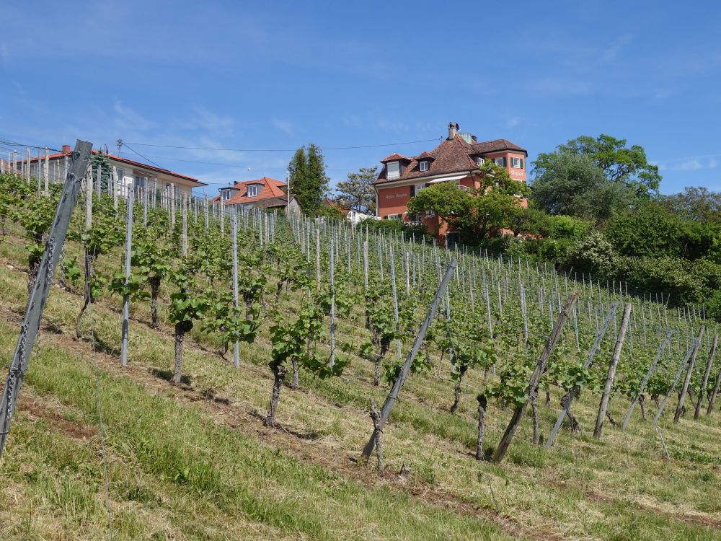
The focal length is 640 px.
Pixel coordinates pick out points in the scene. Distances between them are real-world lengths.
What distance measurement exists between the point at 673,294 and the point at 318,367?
4061 centimetres

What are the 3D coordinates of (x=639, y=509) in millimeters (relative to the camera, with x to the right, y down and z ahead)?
(4347, 3729, 9961)

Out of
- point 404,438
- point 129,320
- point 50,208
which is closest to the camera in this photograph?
point 404,438

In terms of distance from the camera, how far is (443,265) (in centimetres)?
3766

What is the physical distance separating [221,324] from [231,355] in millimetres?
2564

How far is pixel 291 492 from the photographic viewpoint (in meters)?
7.64

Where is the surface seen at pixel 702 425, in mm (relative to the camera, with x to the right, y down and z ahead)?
(11218, 5071, 20938)

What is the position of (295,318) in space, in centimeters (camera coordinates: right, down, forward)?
(-195, 145, 1925)

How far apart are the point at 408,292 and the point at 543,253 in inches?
1060

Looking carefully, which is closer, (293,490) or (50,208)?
(293,490)

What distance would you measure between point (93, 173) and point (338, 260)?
14.0 m

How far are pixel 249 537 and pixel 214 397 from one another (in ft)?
16.3

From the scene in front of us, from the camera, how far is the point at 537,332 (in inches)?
1022

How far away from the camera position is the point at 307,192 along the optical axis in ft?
199

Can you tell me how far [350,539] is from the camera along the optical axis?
6.66 m

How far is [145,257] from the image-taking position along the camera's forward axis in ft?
45.9

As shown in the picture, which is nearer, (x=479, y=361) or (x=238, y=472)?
(x=238, y=472)

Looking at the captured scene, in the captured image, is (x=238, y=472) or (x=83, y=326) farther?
(x=83, y=326)

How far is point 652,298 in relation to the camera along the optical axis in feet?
149

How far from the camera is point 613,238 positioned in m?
49.9

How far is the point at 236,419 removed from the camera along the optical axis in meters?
10.3

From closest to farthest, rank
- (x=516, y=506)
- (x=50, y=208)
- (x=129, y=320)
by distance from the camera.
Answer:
(x=516, y=506) → (x=129, y=320) → (x=50, y=208)

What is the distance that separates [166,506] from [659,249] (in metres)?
49.1
